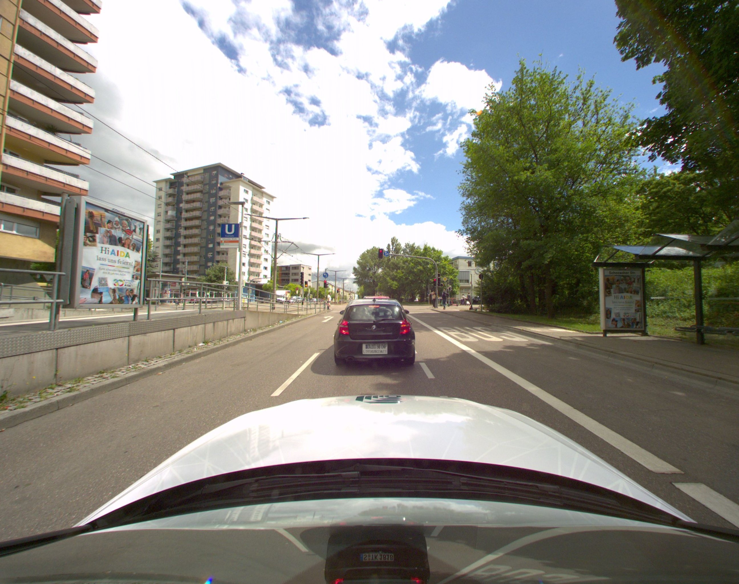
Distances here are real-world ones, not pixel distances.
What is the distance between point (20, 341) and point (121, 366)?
5.56 feet

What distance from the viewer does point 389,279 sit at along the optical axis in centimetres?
6476

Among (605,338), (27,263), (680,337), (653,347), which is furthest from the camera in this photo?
(27,263)

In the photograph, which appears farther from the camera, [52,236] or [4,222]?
[52,236]

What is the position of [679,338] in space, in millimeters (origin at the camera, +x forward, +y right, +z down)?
(8061, 8888, 1398)

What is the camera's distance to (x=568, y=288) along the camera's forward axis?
19.9 meters

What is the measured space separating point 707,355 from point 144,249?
479 inches

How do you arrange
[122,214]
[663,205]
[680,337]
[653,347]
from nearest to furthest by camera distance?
[122,214]
[653,347]
[680,337]
[663,205]

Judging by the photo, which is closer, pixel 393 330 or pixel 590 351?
pixel 393 330

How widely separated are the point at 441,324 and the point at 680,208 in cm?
2307

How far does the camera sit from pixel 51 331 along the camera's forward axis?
14.1 ft

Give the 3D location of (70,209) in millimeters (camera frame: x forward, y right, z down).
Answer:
(4539, -4989, -1314)

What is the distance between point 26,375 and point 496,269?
22.3 m

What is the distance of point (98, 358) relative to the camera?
488cm

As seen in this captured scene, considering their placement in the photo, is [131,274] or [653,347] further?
[653,347]

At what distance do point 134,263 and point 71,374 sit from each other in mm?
2235

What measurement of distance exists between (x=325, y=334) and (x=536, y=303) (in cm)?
1717

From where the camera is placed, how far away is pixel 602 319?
9.07 meters

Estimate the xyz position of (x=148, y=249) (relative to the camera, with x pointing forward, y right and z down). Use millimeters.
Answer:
(5967, -4892, -864)

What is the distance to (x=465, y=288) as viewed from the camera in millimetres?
63294

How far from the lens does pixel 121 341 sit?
17.4 ft

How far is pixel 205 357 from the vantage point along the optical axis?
6.84 meters

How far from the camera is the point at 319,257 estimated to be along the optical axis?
175 ft
